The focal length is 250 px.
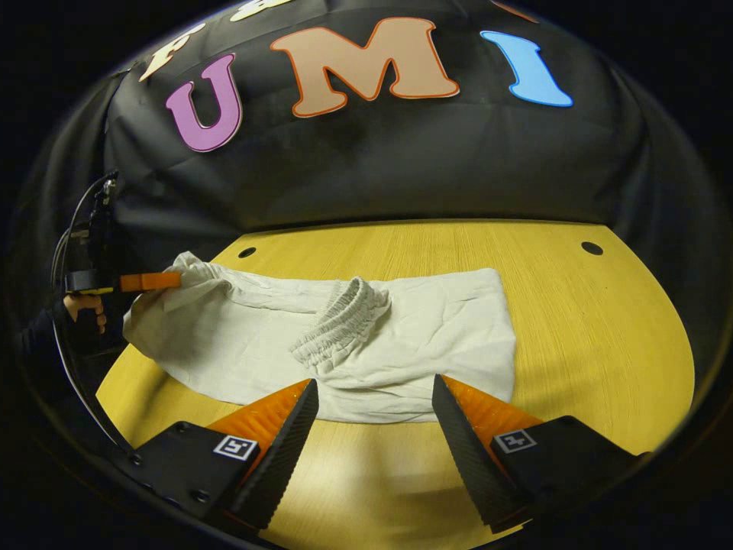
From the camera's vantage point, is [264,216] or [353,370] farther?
[264,216]

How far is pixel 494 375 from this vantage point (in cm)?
19.0

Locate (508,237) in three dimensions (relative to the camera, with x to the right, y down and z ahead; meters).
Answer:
(0.304, -0.092, 0.457)

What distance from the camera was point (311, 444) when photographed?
194 millimetres

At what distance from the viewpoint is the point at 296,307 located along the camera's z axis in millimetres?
392

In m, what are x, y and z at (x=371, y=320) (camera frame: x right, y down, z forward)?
(0.006, 0.062, 0.286)

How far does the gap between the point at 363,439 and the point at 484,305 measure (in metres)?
0.219

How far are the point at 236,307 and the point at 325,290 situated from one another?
0.187 m

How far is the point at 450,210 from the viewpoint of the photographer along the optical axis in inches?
21.51

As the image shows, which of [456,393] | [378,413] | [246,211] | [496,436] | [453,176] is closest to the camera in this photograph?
[496,436]

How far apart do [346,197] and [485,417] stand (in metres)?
0.578

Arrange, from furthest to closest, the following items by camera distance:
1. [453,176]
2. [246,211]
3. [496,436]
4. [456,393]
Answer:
1. [246,211]
2. [453,176]
3. [456,393]
4. [496,436]

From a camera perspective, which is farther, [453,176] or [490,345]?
[453,176]

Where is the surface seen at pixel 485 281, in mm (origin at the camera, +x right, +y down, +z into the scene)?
(156, 9, 294)

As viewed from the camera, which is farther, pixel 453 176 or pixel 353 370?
pixel 453 176

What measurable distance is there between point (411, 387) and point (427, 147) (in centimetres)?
50.7

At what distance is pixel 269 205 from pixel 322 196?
0.528 feet

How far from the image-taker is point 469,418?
0.088 m

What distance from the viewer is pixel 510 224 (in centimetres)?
49.9

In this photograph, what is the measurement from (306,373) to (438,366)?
16.1 centimetres

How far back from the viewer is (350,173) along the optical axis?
0.525 m

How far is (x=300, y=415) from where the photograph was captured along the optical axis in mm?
101

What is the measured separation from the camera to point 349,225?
0.664 metres
